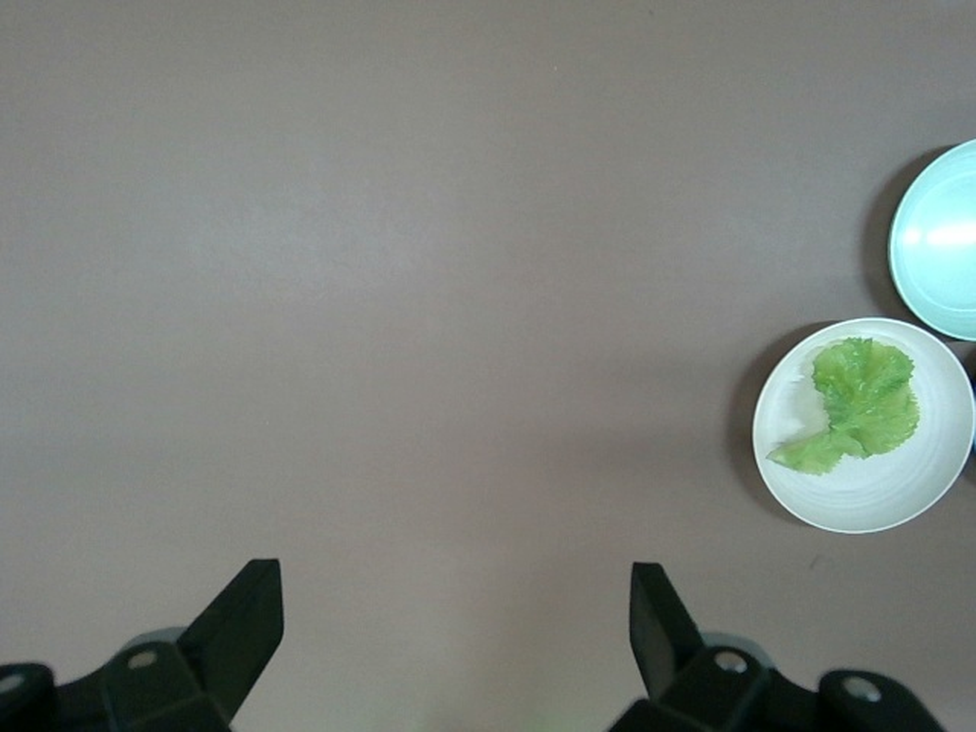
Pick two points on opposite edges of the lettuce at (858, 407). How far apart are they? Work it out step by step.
Actual size ≈ 14.1 cm
Edges: (829, 470), (888, 344)
Apparent size = √((888 − 829)² + (470 − 344)²) = 139 px
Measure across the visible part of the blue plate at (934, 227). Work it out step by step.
Actual size ≈ 15.8 cm
Edges: (932, 163), (932, 327)
Apparent size = 327 − 163 = 164 px
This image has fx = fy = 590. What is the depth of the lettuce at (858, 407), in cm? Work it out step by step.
Distance from the camera = focal length × actual size / apparent size = 590 × 14.1 / 139 = 59.8 cm
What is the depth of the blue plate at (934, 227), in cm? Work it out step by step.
Distance from the camera = focal length × actual size / apparent size = 590 × 15.8 / 164 = 56.8 cm
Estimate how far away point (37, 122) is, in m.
0.601
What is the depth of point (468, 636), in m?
0.667
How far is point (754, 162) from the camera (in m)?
0.592
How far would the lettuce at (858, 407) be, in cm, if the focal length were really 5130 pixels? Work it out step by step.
Distance from the camera = focal length × actual size / apparent size = 5130 × 14.1 / 139 = 520.4 cm
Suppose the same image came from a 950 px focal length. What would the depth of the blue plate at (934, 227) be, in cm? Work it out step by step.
Distance from the camera = focal length × actual size / apparent size = 950 × 15.8 / 164 = 91.5 cm
